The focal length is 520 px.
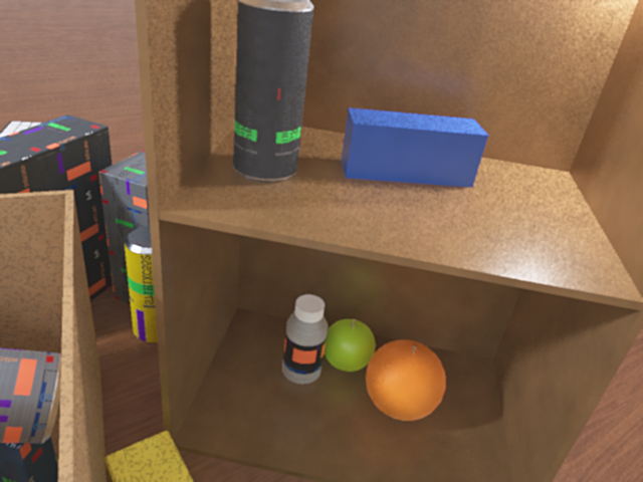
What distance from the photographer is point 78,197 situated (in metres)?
0.59

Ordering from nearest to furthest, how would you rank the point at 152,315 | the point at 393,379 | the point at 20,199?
the point at 20,199
the point at 393,379
the point at 152,315

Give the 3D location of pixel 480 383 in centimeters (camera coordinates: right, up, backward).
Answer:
(18.6, -16.6, -61.4)

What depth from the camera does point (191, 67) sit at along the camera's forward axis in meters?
0.37

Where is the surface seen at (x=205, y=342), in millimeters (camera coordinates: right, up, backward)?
(-122, -107, -552)

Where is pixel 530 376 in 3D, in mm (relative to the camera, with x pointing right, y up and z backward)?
(205, -132, -513)

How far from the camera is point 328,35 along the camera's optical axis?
48.6cm

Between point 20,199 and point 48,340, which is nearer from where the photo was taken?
point 20,199

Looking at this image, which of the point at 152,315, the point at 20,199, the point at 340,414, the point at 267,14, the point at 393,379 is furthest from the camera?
the point at 152,315

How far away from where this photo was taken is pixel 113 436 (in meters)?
0.51

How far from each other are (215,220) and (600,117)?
34.8 centimetres

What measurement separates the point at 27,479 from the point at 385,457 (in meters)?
0.31

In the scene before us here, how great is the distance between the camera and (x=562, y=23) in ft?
1.48

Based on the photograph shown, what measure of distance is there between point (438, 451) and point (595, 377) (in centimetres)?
19.9

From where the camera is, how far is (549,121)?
0.49 metres

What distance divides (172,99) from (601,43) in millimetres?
364

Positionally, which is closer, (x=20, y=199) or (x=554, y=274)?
(x=554, y=274)

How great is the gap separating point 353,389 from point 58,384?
30.9cm

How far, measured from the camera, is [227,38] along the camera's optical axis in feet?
1.45

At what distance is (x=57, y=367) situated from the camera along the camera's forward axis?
0.39 m

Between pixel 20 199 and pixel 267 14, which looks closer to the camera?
pixel 267 14

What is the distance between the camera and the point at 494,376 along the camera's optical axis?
0.63 m

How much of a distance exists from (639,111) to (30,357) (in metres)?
0.49
